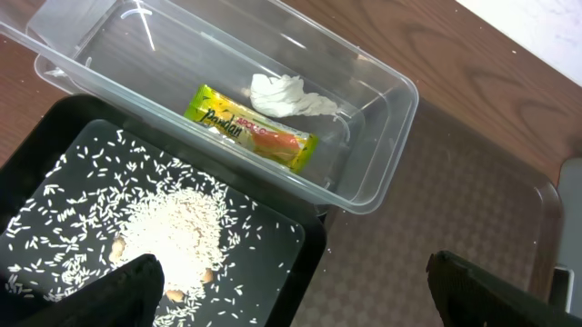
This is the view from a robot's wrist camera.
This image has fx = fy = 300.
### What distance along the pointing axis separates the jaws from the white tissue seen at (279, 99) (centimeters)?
23.1 centimeters

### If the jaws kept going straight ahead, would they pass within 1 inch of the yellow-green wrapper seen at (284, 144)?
no

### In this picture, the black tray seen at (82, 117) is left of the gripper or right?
left

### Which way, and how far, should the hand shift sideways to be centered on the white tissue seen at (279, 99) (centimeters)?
left: 1.4 centimeters

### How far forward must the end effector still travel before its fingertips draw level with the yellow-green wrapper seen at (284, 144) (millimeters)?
217 millimeters

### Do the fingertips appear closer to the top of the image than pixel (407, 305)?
yes

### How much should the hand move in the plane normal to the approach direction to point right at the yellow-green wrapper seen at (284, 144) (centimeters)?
left: 1.0 centimeters, then down: 4.7 centimeters

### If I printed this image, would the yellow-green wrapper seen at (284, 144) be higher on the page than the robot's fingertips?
yes

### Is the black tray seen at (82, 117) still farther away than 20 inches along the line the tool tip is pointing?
no

